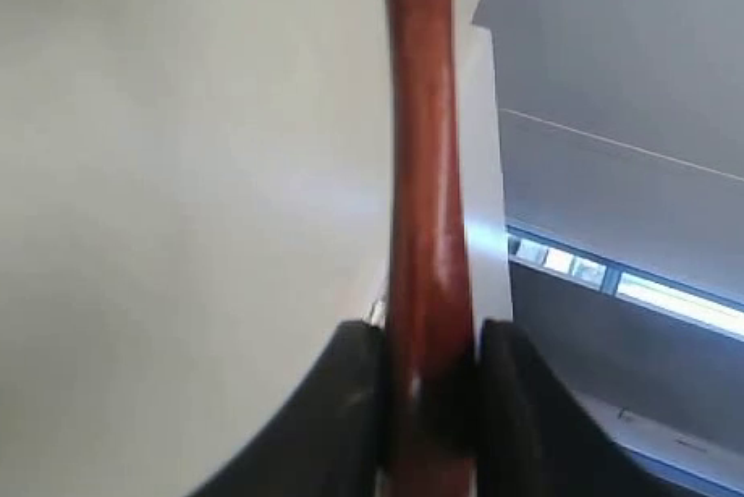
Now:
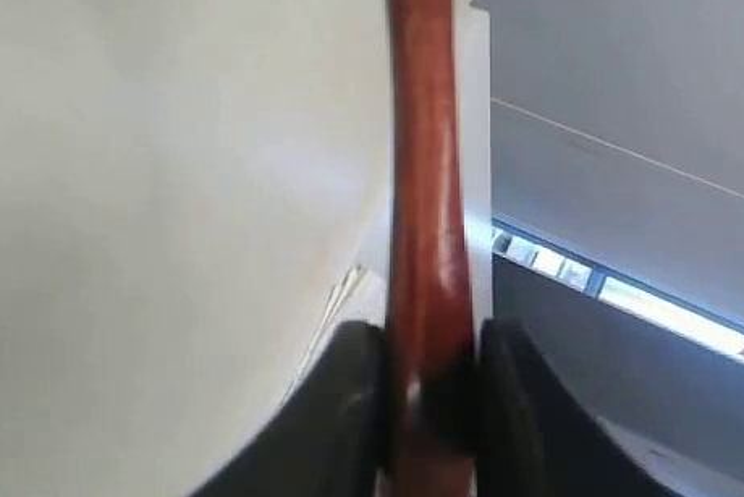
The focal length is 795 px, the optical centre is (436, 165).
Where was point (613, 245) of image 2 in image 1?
[627, 241]
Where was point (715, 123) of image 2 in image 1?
[720, 113]
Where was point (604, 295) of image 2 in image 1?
[620, 291]
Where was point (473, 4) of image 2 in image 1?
[473, 22]
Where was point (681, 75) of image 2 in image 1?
[682, 67]
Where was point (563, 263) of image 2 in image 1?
[574, 261]
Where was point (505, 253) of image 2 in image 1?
[515, 255]
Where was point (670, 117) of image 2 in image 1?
[674, 110]
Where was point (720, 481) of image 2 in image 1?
out of view
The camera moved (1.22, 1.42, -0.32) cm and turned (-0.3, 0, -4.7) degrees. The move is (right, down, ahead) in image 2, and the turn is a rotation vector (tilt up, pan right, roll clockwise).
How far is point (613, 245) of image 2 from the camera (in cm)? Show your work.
Match in image 1: (627, 241)
Lens distortion: small
Corrected for the turn = (627, 241) rotated by (0.3, 0, 4.7) degrees = (620, 252)
Parallax in x = 620 - 613 = 7 px, too small to triangulate
Depth ~ 196.7 cm
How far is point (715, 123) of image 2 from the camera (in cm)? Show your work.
Match in image 1: (720, 113)
Lens distortion: small
Corrected for the turn = (720, 113) rotated by (0.3, 0, 4.7) degrees = (724, 132)
Parallax in x = 724 - 715 = 9 px, too small to triangulate
Depth ~ 134.1 cm
